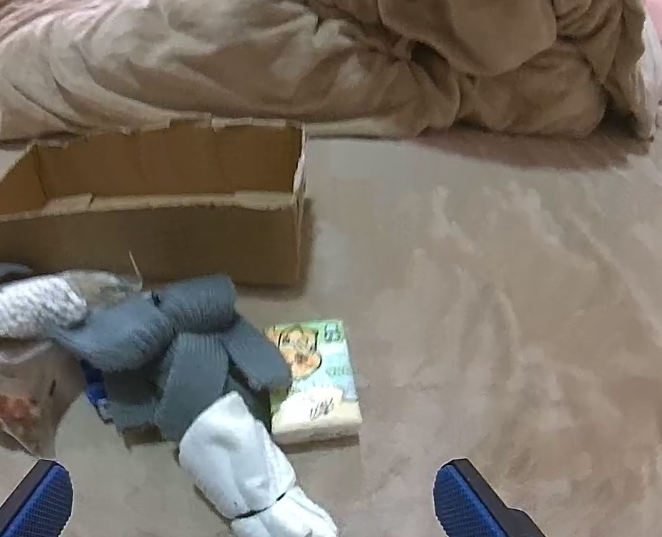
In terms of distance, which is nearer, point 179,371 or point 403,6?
point 179,371

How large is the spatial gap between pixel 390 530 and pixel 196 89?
453mm

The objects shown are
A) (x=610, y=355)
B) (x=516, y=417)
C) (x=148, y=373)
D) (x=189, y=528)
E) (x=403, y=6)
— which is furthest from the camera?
(x=403, y=6)

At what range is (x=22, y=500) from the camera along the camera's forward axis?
0.070 meters

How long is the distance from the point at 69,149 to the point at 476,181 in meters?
0.389

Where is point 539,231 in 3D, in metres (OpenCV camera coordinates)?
(0.191, -0.039, 0.370)

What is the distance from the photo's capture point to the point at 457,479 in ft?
0.313

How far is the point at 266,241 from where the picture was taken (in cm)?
26.6

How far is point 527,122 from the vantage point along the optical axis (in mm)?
534

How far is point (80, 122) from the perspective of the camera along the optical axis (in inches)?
18.69

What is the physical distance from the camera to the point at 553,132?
0.550 m

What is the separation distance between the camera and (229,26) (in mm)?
408

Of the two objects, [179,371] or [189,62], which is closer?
[179,371]

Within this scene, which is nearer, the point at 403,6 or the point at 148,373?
the point at 148,373

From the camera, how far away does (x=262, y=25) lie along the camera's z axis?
41.4 centimetres

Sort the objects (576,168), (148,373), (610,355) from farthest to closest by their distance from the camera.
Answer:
(576,168) → (610,355) → (148,373)

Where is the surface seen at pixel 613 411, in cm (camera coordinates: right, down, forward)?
(19.4, 8.4, 24.0)

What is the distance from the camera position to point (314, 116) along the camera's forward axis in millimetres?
480

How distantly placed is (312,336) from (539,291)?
7.38 inches

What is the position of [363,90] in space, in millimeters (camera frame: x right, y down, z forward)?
(43, -203, 472)

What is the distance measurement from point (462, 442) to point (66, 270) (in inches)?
11.40

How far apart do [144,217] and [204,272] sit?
0.188ft

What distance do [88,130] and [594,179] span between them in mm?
635
